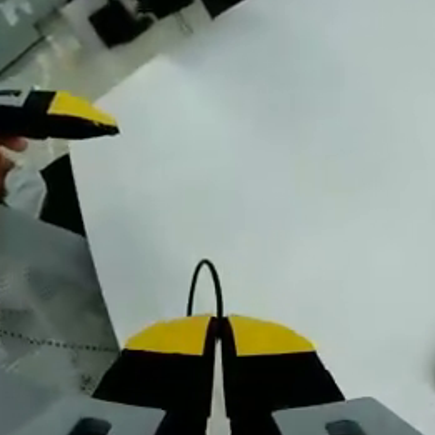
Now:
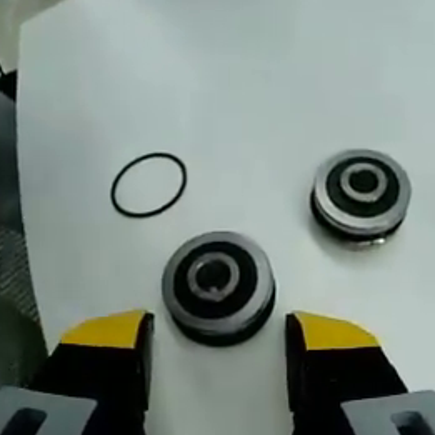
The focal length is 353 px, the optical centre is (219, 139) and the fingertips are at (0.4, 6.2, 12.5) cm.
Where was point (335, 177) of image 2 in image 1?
out of view
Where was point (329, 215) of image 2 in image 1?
out of view
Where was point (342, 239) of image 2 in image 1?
out of view
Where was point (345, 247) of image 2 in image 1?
out of view
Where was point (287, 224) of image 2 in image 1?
[418, 388]
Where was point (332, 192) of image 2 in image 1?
out of view
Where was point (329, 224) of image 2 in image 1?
out of view
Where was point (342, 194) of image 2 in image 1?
out of view
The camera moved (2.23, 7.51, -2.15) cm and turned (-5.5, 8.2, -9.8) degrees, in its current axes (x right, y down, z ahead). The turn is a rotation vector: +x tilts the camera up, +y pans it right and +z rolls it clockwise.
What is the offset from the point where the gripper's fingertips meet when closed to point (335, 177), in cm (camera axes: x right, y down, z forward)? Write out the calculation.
In image 1: out of view, so can't triangulate
Estimated depth ~ 14.2 cm
Right of the camera ~ 4.9 cm
Down from the camera ~ 1.6 cm
Offset = (right, down, depth) - fingertips = (4.9, 1.6, 14.2) - (0.4, 6.2, 12.5) = (4.5, -4.6, 1.7) cm
Between the fingers? no
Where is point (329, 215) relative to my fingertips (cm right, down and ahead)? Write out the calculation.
In image 1: out of view, so can't triangulate
Estimated depth ~ 13.1 cm
Right of the camera ~ 4.3 cm
Down from the camera ~ 3.0 cm
Offset = (right, down, depth) - fingertips = (4.3, 3.0, 13.1) - (0.4, 6.2, 12.5) = (3.9, -3.2, 0.6) cm
Between the fingers? no
